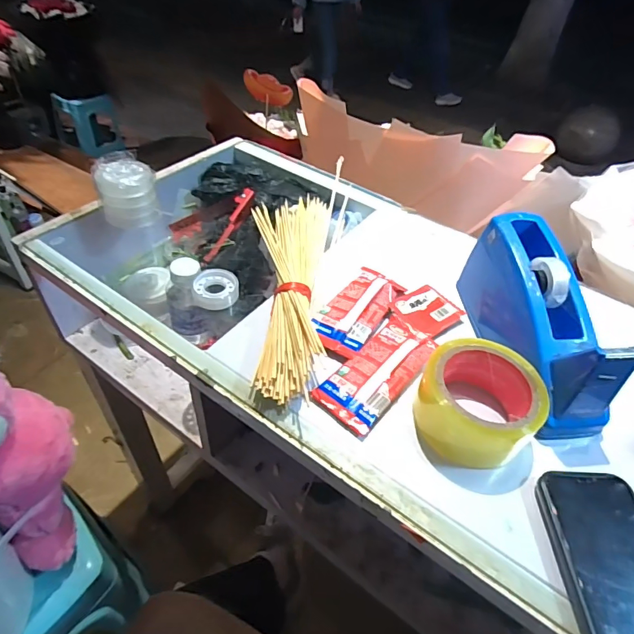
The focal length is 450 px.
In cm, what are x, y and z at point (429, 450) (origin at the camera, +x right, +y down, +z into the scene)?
(9.8, 11.7, 38.9)

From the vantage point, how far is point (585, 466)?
393mm

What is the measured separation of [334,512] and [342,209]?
0.401 m

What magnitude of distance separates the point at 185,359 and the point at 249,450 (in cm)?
16.4

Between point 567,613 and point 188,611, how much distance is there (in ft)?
1.101

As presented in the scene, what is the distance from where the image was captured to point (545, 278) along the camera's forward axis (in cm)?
42.5

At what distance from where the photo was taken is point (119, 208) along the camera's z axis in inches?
21.93

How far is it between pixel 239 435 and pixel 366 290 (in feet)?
0.783

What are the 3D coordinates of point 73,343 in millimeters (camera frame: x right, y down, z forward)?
(-350, 38, 641)

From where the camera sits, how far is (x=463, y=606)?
1.461ft

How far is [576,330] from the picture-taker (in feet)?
1.358

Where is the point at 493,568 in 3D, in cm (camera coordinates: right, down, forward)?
(12.9, 18.4, 32.6)

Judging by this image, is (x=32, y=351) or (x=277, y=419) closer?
(x=277, y=419)

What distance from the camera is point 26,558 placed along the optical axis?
0.541 meters

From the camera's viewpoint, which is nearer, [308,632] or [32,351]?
[308,632]

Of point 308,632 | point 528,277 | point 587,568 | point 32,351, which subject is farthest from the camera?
point 32,351

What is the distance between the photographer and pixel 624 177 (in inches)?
32.86

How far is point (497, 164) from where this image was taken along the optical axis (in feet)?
2.715

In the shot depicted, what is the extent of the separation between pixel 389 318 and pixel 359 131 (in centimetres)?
48.9

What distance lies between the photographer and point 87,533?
621mm

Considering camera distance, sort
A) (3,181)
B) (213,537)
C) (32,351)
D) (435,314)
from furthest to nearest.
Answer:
(3,181) → (32,351) → (213,537) → (435,314)

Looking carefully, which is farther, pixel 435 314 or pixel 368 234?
pixel 368 234

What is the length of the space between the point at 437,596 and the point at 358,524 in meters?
0.102
